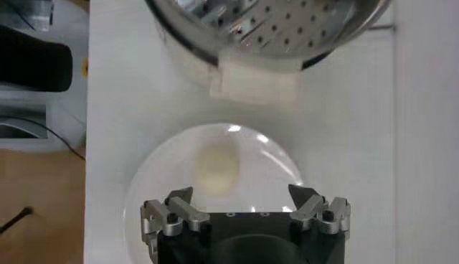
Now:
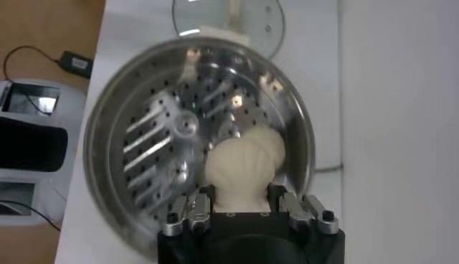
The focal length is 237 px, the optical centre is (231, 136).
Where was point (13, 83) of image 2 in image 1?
out of view
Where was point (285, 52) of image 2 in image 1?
out of view
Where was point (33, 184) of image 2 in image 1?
[43, 105]
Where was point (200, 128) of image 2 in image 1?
out of view
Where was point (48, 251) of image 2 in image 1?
[72, 180]
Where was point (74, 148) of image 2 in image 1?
[81, 66]
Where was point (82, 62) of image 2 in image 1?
out of view
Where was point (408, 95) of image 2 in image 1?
out of view
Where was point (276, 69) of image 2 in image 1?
out of view
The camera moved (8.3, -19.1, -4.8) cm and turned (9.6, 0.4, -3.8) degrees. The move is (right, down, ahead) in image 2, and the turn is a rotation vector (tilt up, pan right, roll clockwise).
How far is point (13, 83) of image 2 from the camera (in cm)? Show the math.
Same point in image 1: out of view, so can't triangulate
Estimated depth ≈ 93.9 cm
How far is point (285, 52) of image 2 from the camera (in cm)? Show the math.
Same point in image 1: out of view, so can't triangulate
Estimated depth ≈ 59.9 cm
